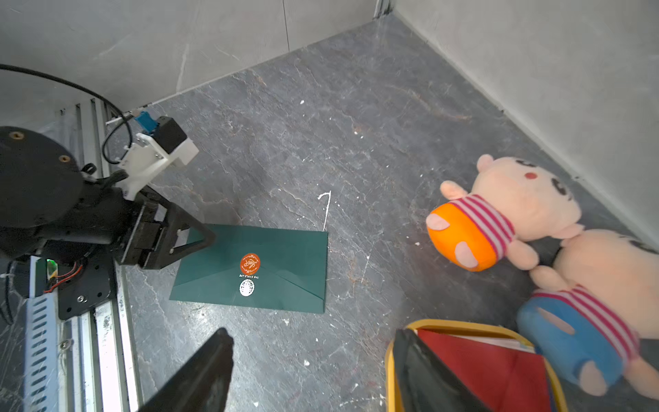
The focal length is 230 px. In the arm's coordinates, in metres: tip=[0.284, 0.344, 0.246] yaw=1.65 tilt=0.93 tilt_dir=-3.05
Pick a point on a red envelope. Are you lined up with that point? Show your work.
Red envelope: at (500, 371)
Spot straight below the gripper: (319, 333)
Gap right in the image ≈ 0.174 m
Gap up in the image ≈ -0.028 m
Image right, in the arm's axes = (cos(yaw), sin(yaw)) = (cos(1.65), sin(1.65)) = (-0.079, 0.997)
Image up, in the arm's axes = (-sin(yaw), cos(yaw)) = (-0.997, -0.079)
Move = gap right × image right + gap up × image up = 0.174 × (-0.079, 0.997) + (-0.028) × (-0.997, -0.079) = (0.014, 0.176) m
Goal = tip + move = (0.284, 0.344) + (0.014, 0.176) = (0.298, 0.520) m
Length of the move = √(0.014² + 0.176²) = 0.177 m
Lined up (within 0.02 m)? 0.177 ≥ 0.02, so no
